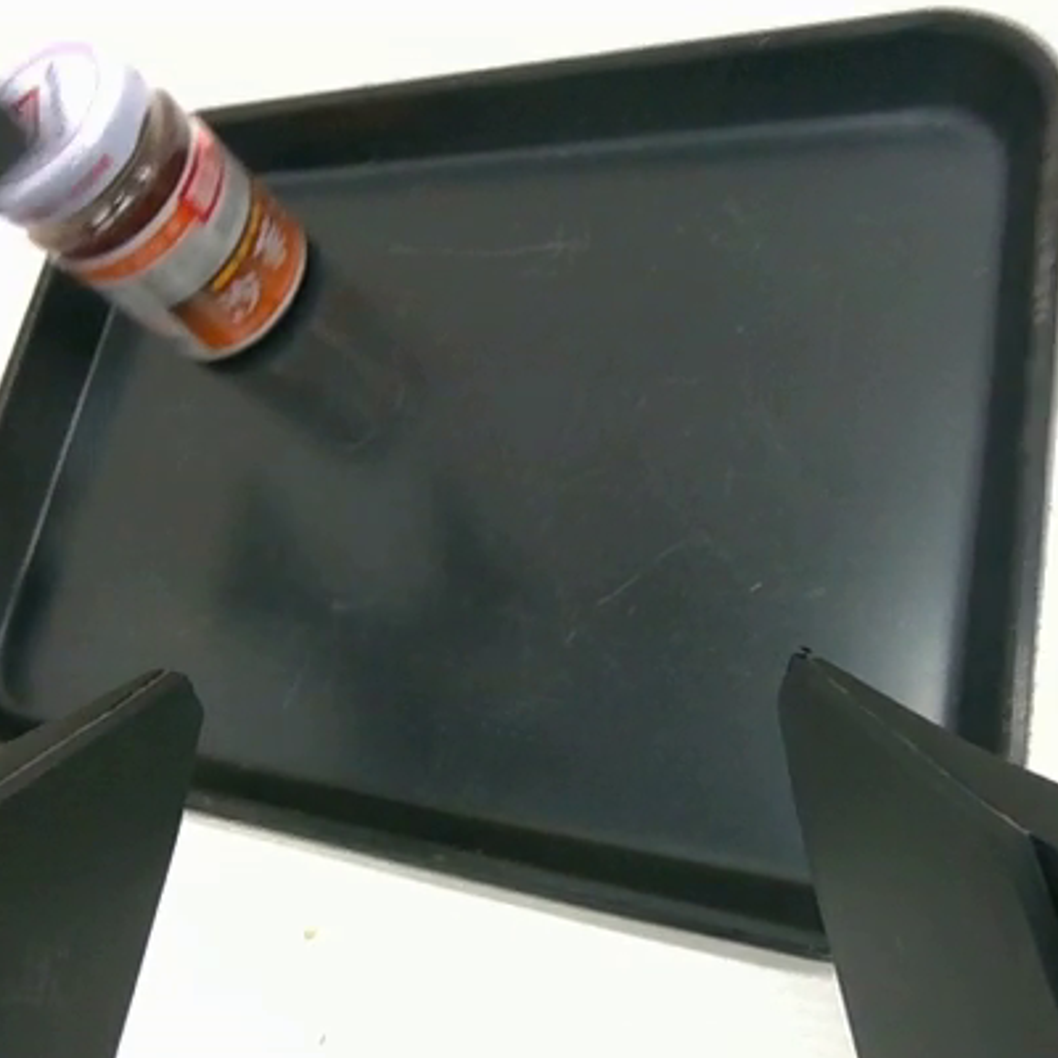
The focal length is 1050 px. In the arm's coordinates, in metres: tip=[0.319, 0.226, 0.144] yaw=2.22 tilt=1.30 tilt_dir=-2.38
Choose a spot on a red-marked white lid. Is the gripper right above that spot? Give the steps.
Red-marked white lid: at (78, 101)
Spot straight below the gripper: (706, 813)
Gap right in the picture ~ -0.132 m
Gap up in the picture ~ 0.187 m
Picture right, in the arm's axes = (cos(yaw), sin(yaw)) = (cos(2.22), sin(2.22)) = (-0.605, 0.797)
Picture up, in the arm's axes = (-sin(yaw), cos(yaw)) = (-0.797, -0.605)
Move = gap right * picture right + gap up * picture up = -0.132 * (-0.605, 0.797) + 0.187 * (-0.797, -0.605) = (-0.069, -0.218) m
Goal = tip + move = (0.319, 0.226) + (-0.069, -0.218) = (0.250, 0.008) m
Distance to move = sqrt((-0.069)**2 + (-0.218)**2) = 0.229 m
Lined up (within 0.02 m)? 0.229 >= 0.02, so no
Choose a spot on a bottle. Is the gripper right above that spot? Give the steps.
Bottle: at (125, 189)
Spot straight below the gripper: (706, 813)
Gap right in the picture ~ -0.130 m
Gap up in the picture ~ 0.170 m
Picture right, in the arm's axes = (cos(yaw), sin(yaw)) = (cos(2.22), sin(2.22)) = (-0.605, 0.797)
Picture up, in the arm's axes = (-sin(yaw), cos(yaw)) = (-0.797, -0.605)
Move = gap right * picture right + gap up * picture up = -0.130 * (-0.605, 0.797) + 0.170 * (-0.797, -0.605) = (-0.057, -0.206) m
Goal = tip + move = (0.319, 0.226) + (-0.057, -0.206) = (0.262, 0.020) m
Distance to move = sqrt((-0.057)**2 + (-0.206)**2) = 0.214 m
Lined up (within 0.02 m)? 0.214 >= 0.02, so no
